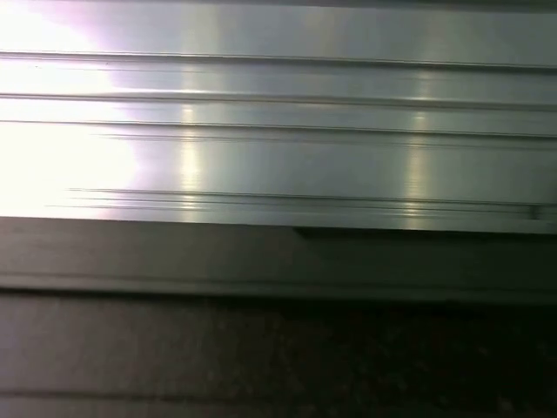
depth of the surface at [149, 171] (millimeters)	232
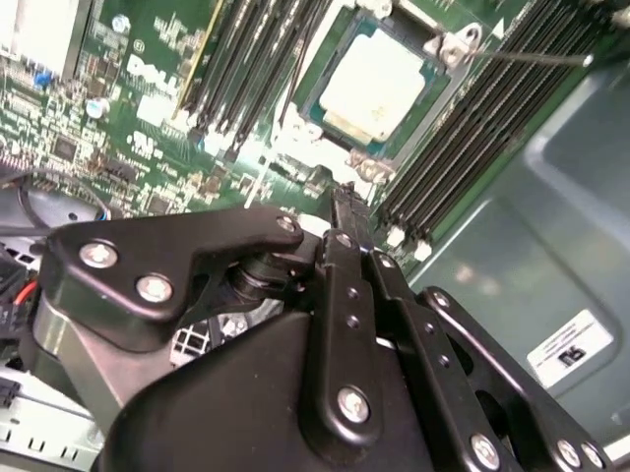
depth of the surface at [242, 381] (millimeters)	66
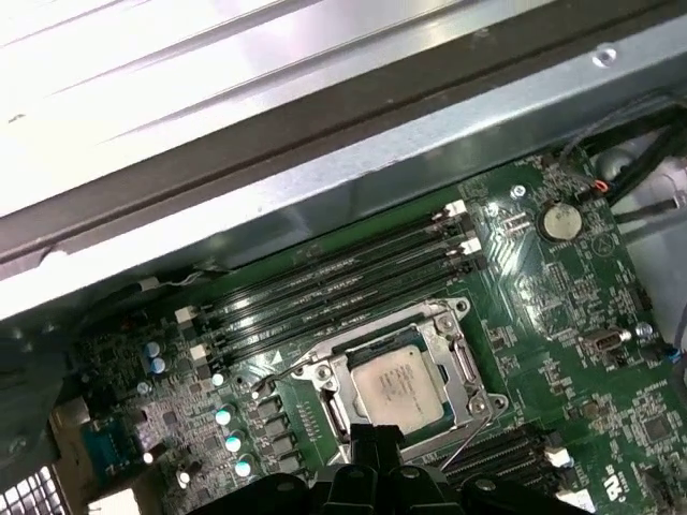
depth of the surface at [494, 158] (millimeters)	208
